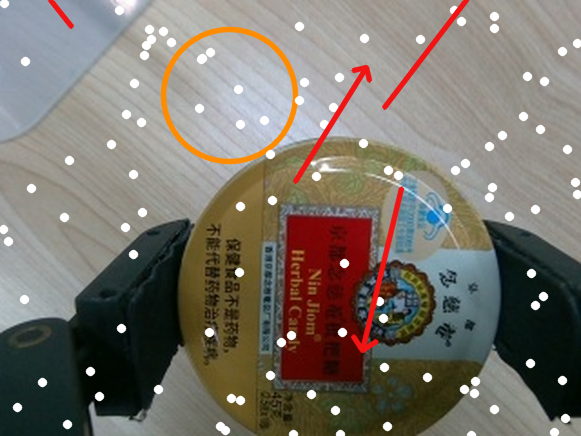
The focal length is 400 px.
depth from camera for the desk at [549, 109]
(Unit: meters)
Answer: Somewhere near 0.167 m.
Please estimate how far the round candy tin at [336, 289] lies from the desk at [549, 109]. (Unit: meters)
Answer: My estimate is 0.149 m.
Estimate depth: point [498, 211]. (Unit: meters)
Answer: Estimated at 0.166 m.
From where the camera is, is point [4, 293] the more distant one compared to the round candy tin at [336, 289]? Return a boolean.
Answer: True
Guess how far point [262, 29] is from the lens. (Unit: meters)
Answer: Looks like 0.166 m.
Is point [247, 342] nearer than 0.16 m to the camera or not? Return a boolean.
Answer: True
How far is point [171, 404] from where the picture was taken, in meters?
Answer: It's roughly 0.160 m from the lens.
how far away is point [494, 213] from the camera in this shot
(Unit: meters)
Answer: Estimated at 0.166 m.
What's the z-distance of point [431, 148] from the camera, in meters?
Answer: Around 0.166 m.
